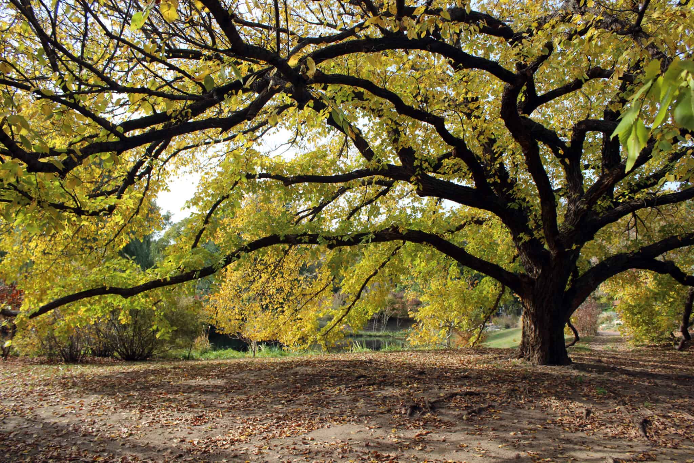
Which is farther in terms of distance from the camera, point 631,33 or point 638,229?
point 638,229

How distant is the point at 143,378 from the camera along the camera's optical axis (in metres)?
7.04

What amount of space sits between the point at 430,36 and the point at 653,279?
33.6ft

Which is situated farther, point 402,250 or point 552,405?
point 402,250

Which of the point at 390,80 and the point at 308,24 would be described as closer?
the point at 390,80

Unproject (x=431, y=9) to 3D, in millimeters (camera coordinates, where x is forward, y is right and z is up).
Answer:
(5418, 1082, 2841)

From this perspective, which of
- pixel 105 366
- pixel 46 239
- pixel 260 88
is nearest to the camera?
pixel 260 88

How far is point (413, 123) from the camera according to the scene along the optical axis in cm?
544

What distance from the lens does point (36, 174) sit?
2910 mm

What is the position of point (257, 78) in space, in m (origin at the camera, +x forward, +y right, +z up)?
(4.77, -1.01, 1.72)

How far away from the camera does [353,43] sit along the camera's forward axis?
4.02 metres

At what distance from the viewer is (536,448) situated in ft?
12.6

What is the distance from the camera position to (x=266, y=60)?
297 centimetres

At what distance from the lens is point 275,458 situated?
366 centimetres

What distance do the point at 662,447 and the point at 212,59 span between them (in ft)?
22.1

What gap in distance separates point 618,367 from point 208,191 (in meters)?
7.98

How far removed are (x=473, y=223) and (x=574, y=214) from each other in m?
2.41

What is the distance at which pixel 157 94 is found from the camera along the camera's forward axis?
3123 mm

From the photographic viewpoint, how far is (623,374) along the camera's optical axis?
6.90m

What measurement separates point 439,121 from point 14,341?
426 inches

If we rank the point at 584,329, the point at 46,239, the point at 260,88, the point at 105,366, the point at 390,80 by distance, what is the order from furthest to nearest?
the point at 584,329 > the point at 105,366 > the point at 46,239 > the point at 390,80 > the point at 260,88

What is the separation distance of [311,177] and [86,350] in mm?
8089

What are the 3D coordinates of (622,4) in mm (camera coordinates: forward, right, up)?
(5316, 3458, 2843)
